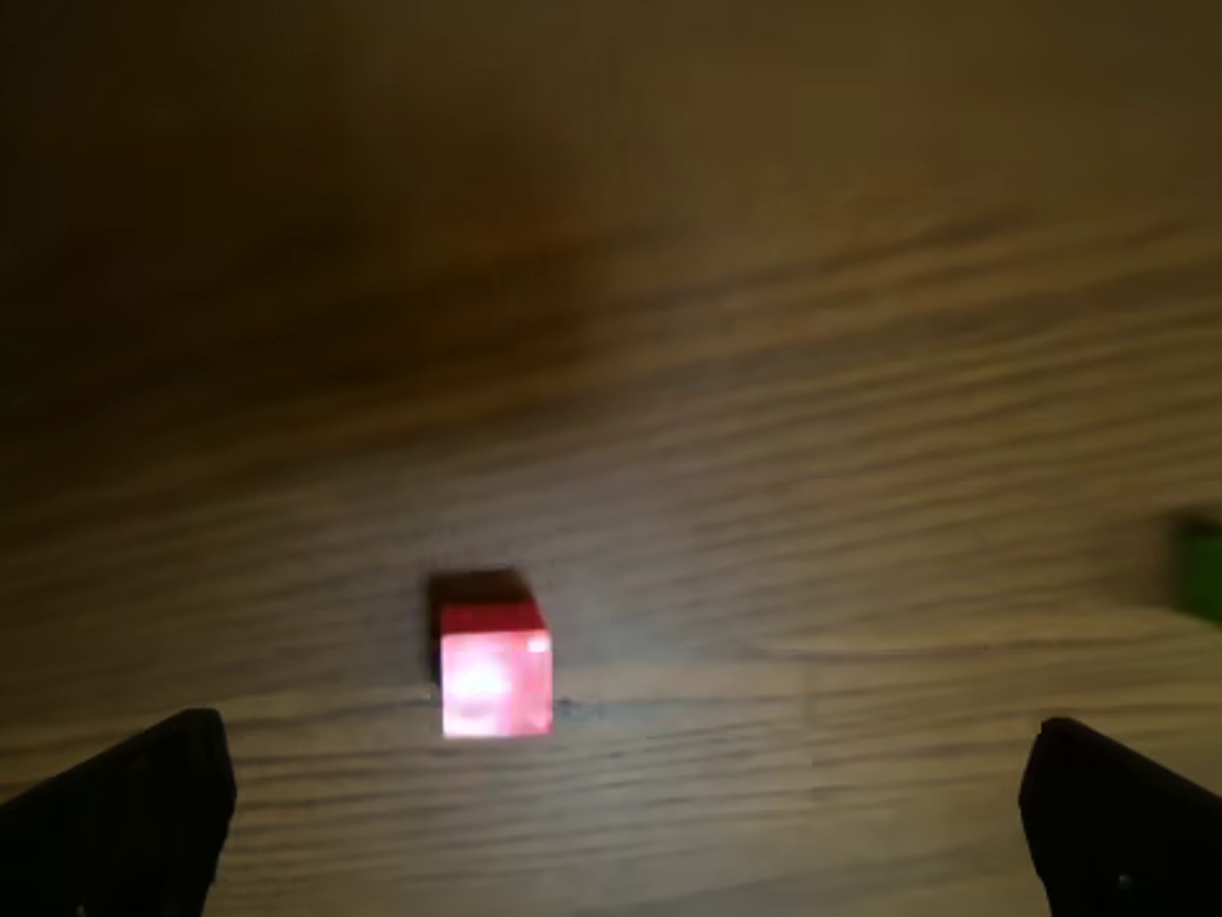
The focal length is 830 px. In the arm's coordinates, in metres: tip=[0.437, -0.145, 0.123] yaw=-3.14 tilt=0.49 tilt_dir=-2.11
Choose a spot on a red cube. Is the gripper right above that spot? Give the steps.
Red cube: at (495, 635)
Where the gripper would land: (519, 567)
Error right in the image ≈ -0.008 m
Error up in the image ≈ -0.011 m
Image right, in the arm's axes = (cos(yaw), sin(yaw)) = (cos(-3.14), sin(-3.14)) = (-1.000, -0.002)
Image up, in the arm's axes = (-sin(yaw), cos(yaw)) = (0.002, -1.000)
Move = error right × image right + error up × image up = -0.008 × (-1.000, -0.002) + (-0.011) × (0.002, -1.000) = (0.008, 0.011) m
Target = tip + move = (0.437, -0.145) + (0.008, 0.011) = (0.445, -0.134) m
Length of the move = √(0.008² + 0.011²) = 0.014 m
Lined up (within 0.02 m)? 0.014 < 0.02, so yes
